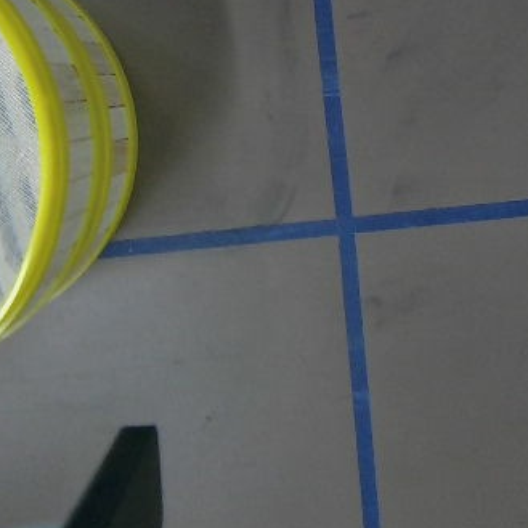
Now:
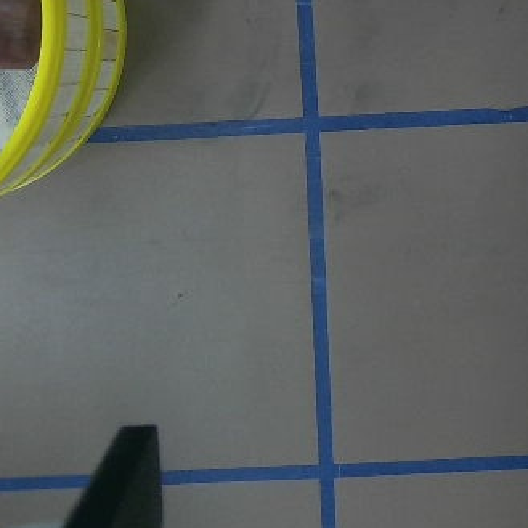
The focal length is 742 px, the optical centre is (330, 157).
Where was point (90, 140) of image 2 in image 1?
[102, 255]
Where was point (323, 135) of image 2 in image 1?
[358, 237]
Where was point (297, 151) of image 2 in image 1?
[331, 256]
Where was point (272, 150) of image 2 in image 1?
[302, 255]
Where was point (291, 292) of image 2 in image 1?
[331, 410]
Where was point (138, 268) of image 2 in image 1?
[162, 391]
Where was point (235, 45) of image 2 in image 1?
[256, 143]
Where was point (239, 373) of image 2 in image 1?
[278, 501]
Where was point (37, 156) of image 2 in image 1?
[43, 297]
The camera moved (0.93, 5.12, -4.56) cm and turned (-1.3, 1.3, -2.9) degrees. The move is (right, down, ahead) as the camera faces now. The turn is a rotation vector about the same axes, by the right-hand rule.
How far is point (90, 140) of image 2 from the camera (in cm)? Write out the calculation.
Match in image 1: (102, 255)
Lens distortion: small
Without the rotation = (102, 255) rotated by (1.3, -1.3, 2.9) degrees = (80, 226)
Parallax in y = 226 - 140 = 86 px
Pixels from centre = 226 - 157 = 69 px
Depth = (focal length * move down - pixels from centre * move ahead) / parallax = (742 * 5.12 - 69 * (-4.56)) / 86 = (3799.04 - (-314.64)) / 86 = 4113.68 / 86 = 47.8 cm
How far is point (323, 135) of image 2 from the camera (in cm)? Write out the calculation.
Match in image 1: (358, 237)
Lens distortion: small
Without the rotation = (358, 237) rotated by (1.3, -1.3, 2.9) degrees = (337, 221)
Parallax in y = 221 - 135 = 86 px
Pixels from centre = 221 - 157 = 64 px
Depth = (focal length * move down - pixels from centre * move ahead) / parallax = (742 * 5.12 - 64 * (-4.56)) / 86 = (3799.04 - (-291.84)) / 86 = 4090.88 / 86 = 47.6 cm
